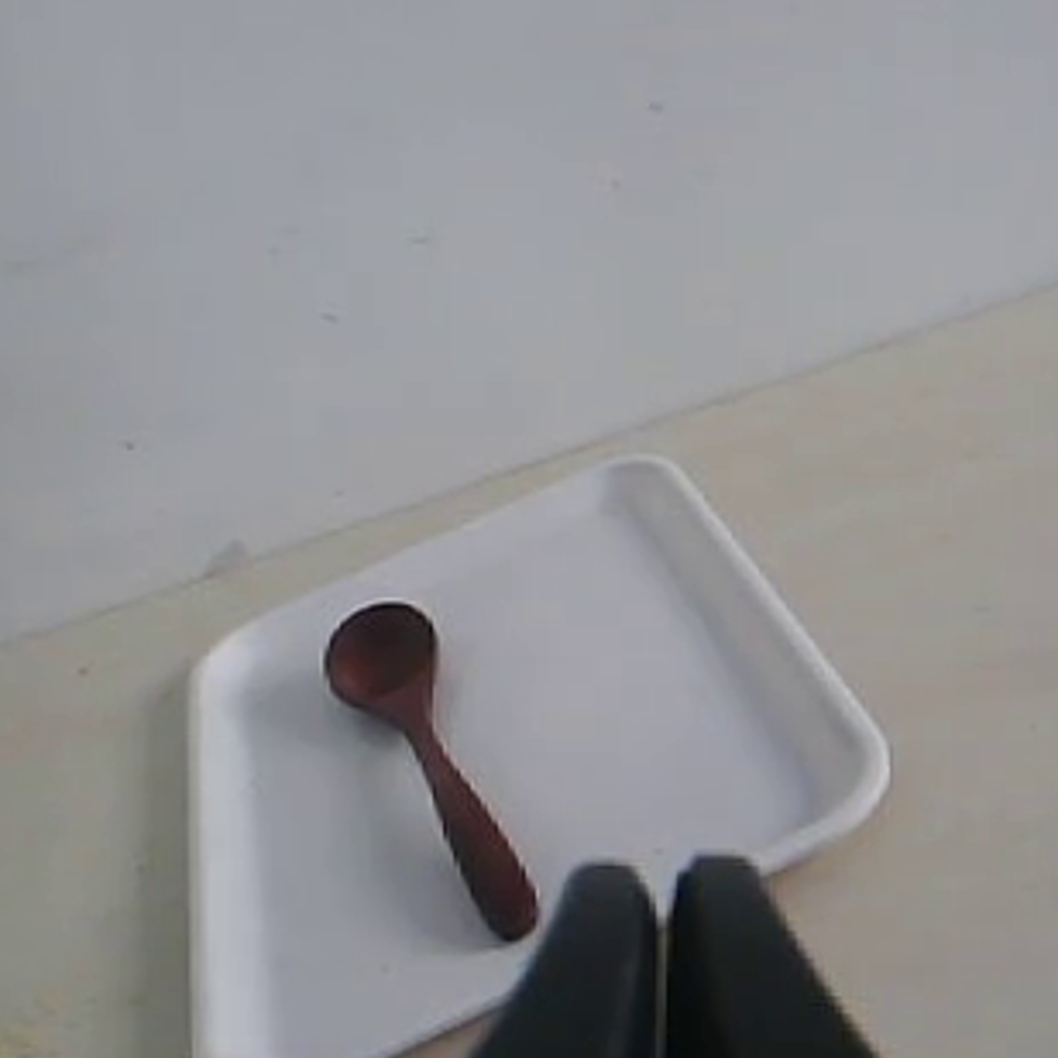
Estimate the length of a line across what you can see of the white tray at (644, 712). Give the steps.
Real size: about 19.5 cm
Edge pixels: (195, 900), (789, 612)
Size in pixels = sqrt((789 - 195)^2 + (900 - 612)^2) = 660 px
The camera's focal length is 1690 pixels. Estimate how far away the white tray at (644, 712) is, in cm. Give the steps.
Distance = focal length * real size / size in pixels = 1690 * 19.5 / 660 = 49.9 cm
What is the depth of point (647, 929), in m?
0.103
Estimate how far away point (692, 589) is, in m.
0.569
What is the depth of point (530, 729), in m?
0.528
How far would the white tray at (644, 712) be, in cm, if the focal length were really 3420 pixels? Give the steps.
Distance = focal length * real size / size in pixels = 3420 * 19.5 / 660 = 101.0 cm
